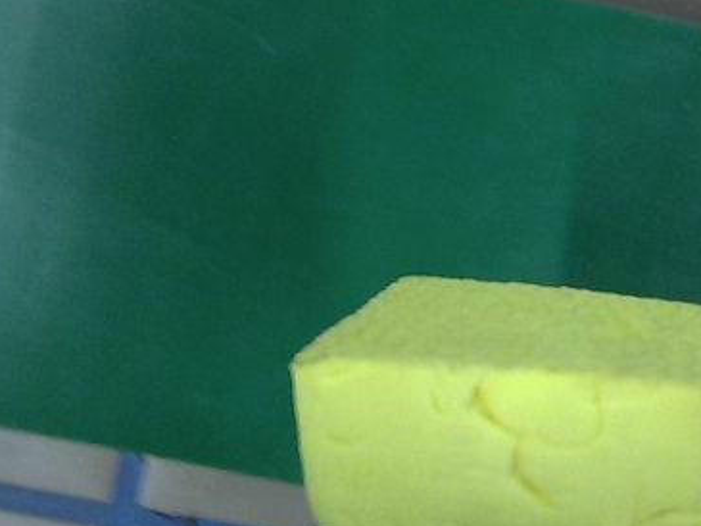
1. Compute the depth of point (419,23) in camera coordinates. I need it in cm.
23.3 centimeters
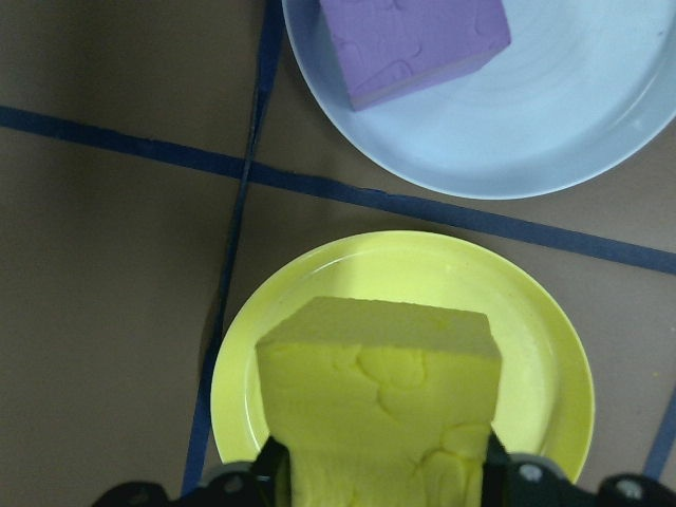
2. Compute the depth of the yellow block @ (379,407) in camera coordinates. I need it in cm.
11.9 centimeters
